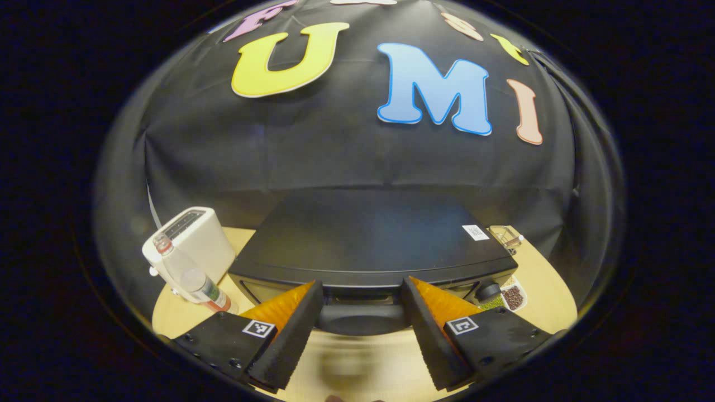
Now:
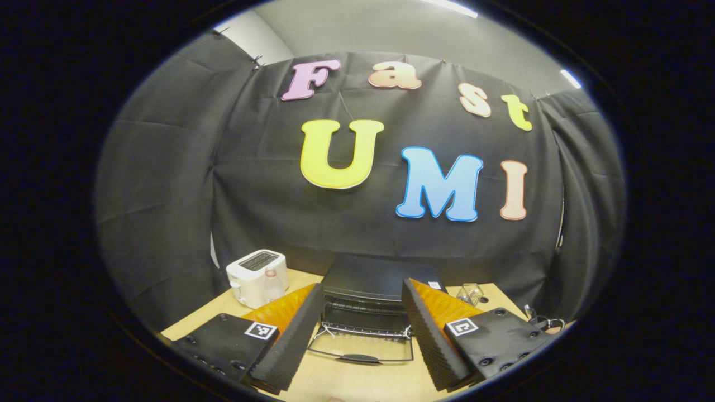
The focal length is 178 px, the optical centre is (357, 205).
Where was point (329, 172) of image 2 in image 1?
[270, 76]
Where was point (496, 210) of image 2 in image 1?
[512, 127]
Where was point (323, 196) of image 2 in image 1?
[265, 113]
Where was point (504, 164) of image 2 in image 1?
[510, 82]
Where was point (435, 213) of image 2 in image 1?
[438, 119]
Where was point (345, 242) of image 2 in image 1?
[303, 174]
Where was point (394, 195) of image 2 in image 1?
[373, 98]
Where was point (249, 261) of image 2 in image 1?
[170, 229]
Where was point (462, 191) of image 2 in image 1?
[468, 96]
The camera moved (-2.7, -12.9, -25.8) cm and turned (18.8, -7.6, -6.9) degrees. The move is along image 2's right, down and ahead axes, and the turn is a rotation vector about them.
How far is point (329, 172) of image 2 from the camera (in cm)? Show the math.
Same point in image 1: (270, 76)
Lens distortion: too large to triangulate
Depth ≈ 69.4 cm
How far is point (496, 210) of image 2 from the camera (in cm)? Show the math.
Same point in image 1: (512, 127)
Lens distortion: too large to triangulate
Depth ≈ 62.1 cm
